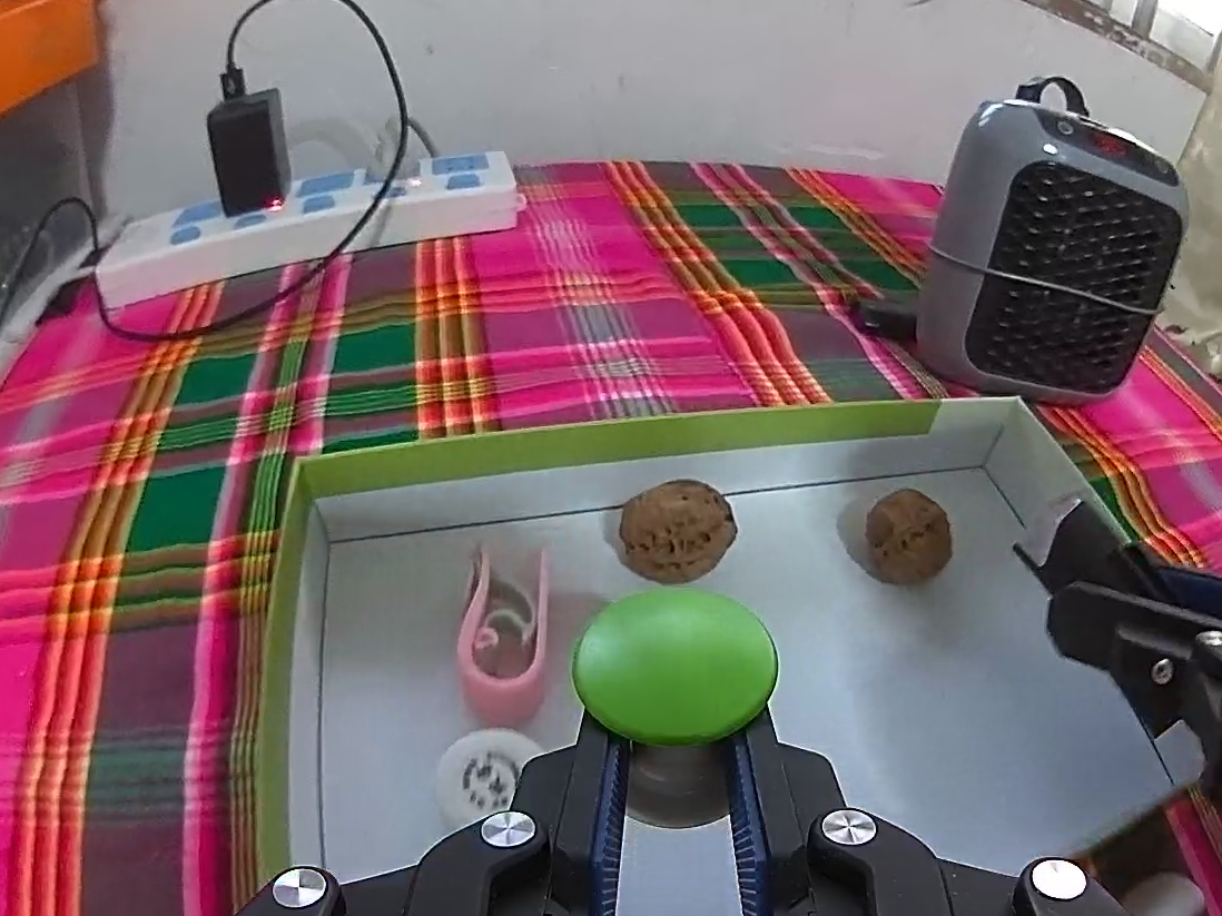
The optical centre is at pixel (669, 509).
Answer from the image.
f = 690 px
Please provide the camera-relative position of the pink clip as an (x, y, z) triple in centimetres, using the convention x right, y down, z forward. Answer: [-4.1, 2.6, 16.3]
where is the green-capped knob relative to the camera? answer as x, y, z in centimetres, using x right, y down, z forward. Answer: [0.1, 2.2, 10.4]
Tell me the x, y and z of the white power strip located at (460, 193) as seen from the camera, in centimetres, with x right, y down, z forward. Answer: [-11.3, -17.5, 32.4]
